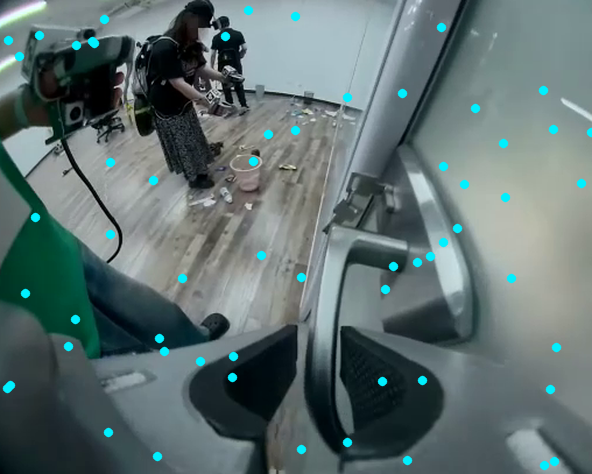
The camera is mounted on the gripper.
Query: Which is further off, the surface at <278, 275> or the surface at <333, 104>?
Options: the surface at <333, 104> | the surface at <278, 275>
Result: the surface at <333, 104>
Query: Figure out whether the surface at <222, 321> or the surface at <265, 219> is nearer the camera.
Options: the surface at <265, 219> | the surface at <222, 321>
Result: the surface at <222, 321>
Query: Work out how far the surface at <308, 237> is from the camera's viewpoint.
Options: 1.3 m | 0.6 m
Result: 1.3 m
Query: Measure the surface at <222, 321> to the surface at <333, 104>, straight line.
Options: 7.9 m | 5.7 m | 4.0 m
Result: 4.0 m
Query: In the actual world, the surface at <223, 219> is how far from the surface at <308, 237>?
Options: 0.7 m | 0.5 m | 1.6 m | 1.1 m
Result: 0.7 m
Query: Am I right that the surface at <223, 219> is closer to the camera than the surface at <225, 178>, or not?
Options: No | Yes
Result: Yes
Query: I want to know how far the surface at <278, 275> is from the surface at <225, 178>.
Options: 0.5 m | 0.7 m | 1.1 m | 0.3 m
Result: 1.1 m
